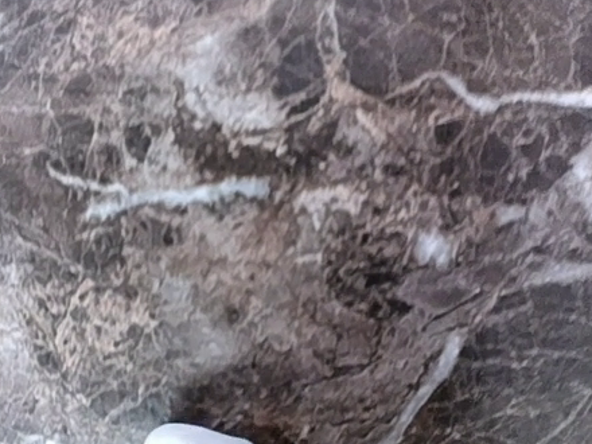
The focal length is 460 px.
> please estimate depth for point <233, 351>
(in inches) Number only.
4.0
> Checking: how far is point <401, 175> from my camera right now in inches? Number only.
4.0
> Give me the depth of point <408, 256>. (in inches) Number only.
3.9
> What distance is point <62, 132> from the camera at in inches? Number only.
4.4
